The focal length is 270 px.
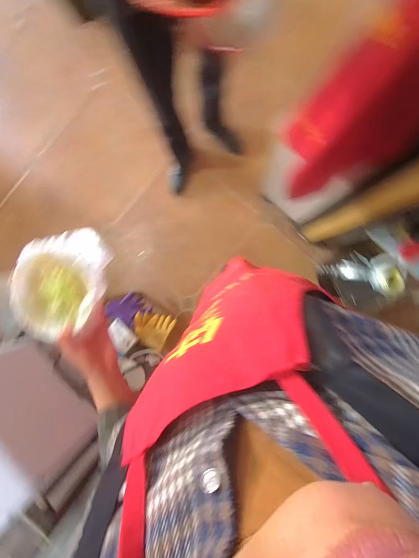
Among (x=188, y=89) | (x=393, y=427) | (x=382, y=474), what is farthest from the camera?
(x=188, y=89)

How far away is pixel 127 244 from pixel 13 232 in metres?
0.600

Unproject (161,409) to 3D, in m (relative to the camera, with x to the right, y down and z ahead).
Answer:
(-0.046, 0.126, 0.257)

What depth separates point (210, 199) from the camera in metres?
1.455

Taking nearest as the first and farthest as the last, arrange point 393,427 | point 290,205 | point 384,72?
point 393,427 < point 384,72 < point 290,205

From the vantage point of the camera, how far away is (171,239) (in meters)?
1.514

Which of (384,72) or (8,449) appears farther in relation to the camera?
(8,449)

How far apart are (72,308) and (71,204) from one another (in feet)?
4.604

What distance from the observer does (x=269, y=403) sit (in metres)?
0.219

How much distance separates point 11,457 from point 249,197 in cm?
132.7

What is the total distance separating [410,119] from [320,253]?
3.203 ft

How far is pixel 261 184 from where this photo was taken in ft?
4.463

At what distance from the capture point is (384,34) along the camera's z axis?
1.205 feet

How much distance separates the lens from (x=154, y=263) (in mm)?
1529

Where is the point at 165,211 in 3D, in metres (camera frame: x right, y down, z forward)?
(-0.247, -0.374, 1.488)

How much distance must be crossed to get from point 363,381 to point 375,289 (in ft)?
3.017

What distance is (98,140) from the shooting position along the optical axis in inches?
65.42

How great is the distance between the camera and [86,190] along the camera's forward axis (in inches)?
66.10

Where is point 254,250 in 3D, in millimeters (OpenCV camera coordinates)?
(244, -153, 1446)

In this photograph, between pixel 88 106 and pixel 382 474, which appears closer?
pixel 382 474

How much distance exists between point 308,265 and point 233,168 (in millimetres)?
632

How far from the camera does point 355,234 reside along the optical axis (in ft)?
3.533

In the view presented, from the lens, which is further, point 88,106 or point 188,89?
point 88,106
